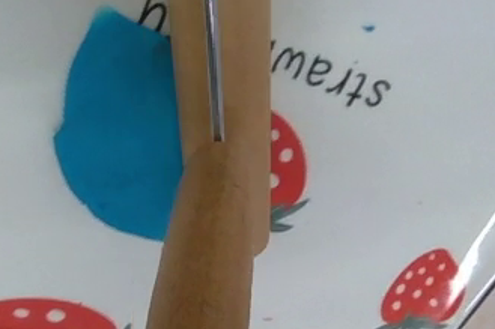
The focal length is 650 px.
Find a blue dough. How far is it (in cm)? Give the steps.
Location: (116, 140)
Opposite edges: (103, 221), (146, 27)
Size in the image = sqrt((146 - 103)^2 + (221 - 27)^2) = 199 px
Real size ≈ 7.5 cm
Distance from the camera = focal length * real size / size in the image = 650 * 7.5 / 199 = 24.5 cm
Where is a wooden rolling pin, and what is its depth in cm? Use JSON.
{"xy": [218, 229], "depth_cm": 14.7}
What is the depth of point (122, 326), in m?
0.297
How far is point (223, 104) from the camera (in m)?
0.169
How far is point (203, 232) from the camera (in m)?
0.146
